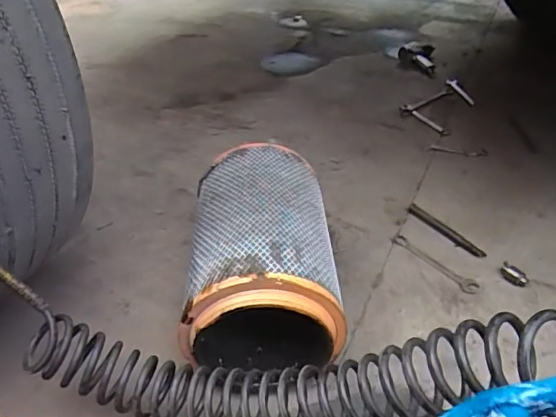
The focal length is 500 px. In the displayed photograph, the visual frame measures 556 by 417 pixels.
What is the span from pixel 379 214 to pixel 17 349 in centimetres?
91.8

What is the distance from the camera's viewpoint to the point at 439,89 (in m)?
1.853

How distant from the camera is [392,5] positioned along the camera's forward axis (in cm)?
257.5

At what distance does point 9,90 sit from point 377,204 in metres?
0.957

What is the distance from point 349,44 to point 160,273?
1.525 metres

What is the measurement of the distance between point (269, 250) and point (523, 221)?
2.535 feet

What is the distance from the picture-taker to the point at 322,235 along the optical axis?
0.894 meters

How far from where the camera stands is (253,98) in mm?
1838

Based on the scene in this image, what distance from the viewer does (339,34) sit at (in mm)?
2407

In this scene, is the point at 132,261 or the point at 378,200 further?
the point at 378,200

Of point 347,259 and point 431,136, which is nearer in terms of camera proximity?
point 347,259

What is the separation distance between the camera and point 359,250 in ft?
3.939

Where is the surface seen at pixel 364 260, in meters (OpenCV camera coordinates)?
(0.203, 0.122, 1.172)

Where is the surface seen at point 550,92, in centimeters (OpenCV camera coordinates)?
(86.6, -36.8, 158.4)

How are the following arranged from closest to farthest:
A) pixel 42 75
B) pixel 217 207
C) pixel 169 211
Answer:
1. pixel 42 75
2. pixel 217 207
3. pixel 169 211

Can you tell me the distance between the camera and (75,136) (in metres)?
0.778

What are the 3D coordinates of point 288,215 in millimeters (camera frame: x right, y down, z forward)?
(18, 12, 885)

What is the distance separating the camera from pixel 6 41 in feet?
2.038

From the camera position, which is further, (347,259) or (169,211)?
(169,211)

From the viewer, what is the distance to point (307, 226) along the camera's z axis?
88.6 cm

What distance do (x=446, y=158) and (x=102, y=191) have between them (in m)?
1.030

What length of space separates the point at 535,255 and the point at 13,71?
3.607 ft

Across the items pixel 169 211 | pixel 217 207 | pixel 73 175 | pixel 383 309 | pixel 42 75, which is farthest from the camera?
pixel 169 211
